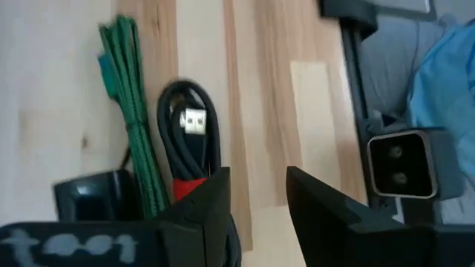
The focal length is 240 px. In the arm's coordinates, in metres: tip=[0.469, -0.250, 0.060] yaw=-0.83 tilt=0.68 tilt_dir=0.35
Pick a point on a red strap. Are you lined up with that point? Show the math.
Red strap: pixel (184, 187)
Where the gripper would land if lowered vertically: (229, 186)
Offset right in the picture ≈ -0.032 m
Offset up in the picture ≈ -0.004 m
Picture right, in the arm's axes = (cos(yaw), sin(yaw)) = (cos(-0.83), sin(-0.83)) = (0.675, -0.738)
Picture up, in the arm's axes = (-sin(yaw), cos(yaw)) = (0.738, 0.675)
Move = offset right * picture right + offset up * picture up = -0.032 * (0.675, -0.738) + (-0.004) * (0.738, 0.675) = (-0.025, 0.021) m
Target = tip + move = (0.469, -0.250) + (-0.025, 0.021) = (0.444, -0.229) m
Distance to move = sqrt((-0.025)^2 + 0.021^2) = 0.033 m
Lined up (within 0.02 m)? 0.033 >= 0.02, so no
